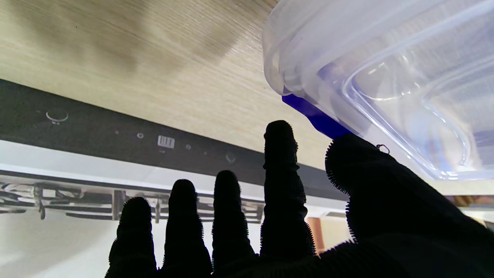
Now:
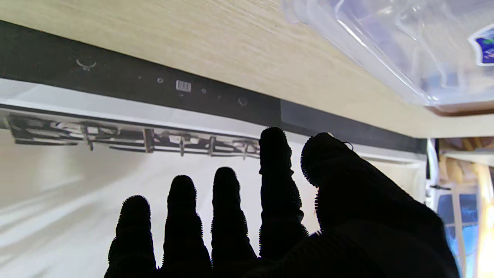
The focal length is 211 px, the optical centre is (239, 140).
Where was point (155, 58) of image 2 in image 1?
[136, 113]
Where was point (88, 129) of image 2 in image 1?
[44, 192]
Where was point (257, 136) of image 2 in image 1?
[246, 196]
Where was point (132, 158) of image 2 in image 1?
[94, 227]
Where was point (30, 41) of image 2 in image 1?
out of view
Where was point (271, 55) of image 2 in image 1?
[260, 115]
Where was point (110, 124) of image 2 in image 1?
[73, 186]
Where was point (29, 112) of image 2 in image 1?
out of view
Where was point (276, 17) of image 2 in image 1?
[264, 79]
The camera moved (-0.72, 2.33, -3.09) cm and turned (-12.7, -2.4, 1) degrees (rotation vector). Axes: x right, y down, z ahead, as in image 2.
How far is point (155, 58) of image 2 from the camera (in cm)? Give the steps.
Same point in image 1: (136, 113)
Lens distortion: small
Corrected for the turn = (136, 113) rotated by (12.7, 2.4, -1) degrees = (141, 66)
Disparity in x = 141 - 155 = -14 px
Pixels from centre = 141 - 239 = -98 px
Depth = (focal length * move right - pixels from centre * move ahead) / disparity = (211 * (-0.72) - (-98) * (-3.09)) / (-14) = (-151.92 - 302.82) / (-14) = -454.74 / (-14) = 32.5 cm
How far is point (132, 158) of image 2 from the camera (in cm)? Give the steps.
Same point in image 1: (94, 227)
Lens distortion: small
Corrected for the turn = (94, 227) rotated by (12.7, 2.4, -1) degrees = (116, 177)
Disparity in y = 177 - 158 = 19 px
Pixels from centre = 177 - 140 = 37 px
Depth = (focal length * move down - pixels from centre * move ahead) / disparity = (211 * 2.33 - 37 * (-3.09)) / 19 = (491.63 - (-114.33)) / 19 = 605.96 / 19 = 31.9 cm
